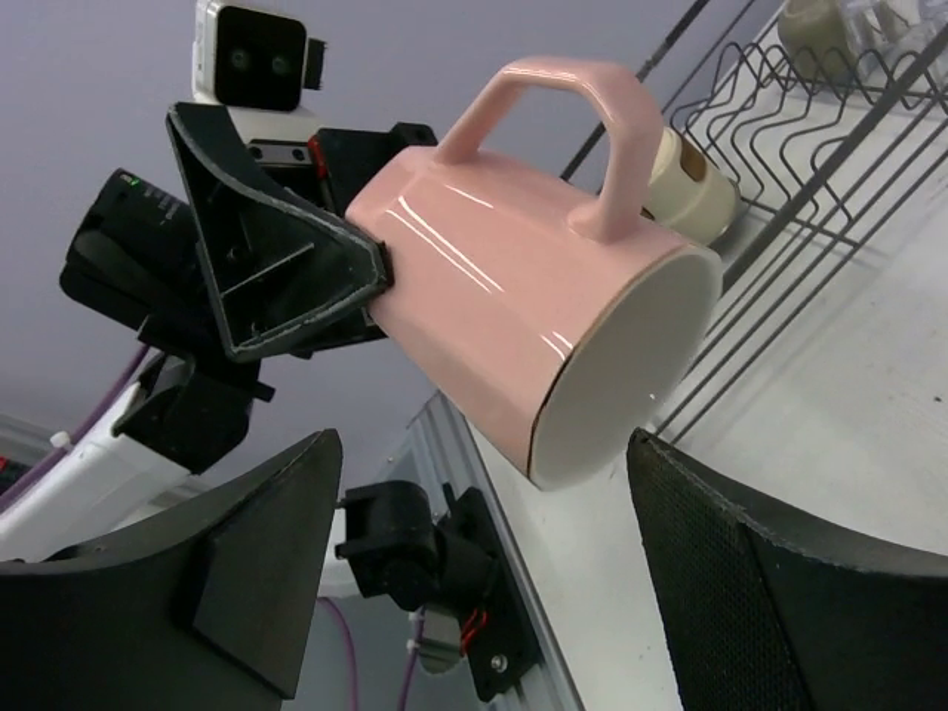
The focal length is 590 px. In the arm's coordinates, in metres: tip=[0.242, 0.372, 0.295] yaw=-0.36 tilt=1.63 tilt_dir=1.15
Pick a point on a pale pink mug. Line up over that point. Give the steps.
Pale pink mug: at (554, 310)
Going straight down, the gripper lands at: (510, 451)
Gap right in the image ≈ 0.031 m
Gap up in the image ≈ 0.019 m
Image right, in the arm's axes = (cos(yaw), sin(yaw)) = (cos(-0.36), sin(-0.36)) = (0.936, -0.352)
Image up, in the arm's axes = (-sin(yaw), cos(yaw)) = (0.352, 0.936)
Move = gap right × image right + gap up × image up = 0.031 × (0.936, -0.352) + 0.019 × (0.352, 0.936) = (0.036, 0.007) m
Goal = tip + move = (0.242, 0.372) + (0.036, 0.007) = (0.278, 0.379) m
Distance to move = √(0.036² + 0.007²) = 0.037 m
Lined up to begin with (within 0.02 m)? 0.037 ≥ 0.02, so no
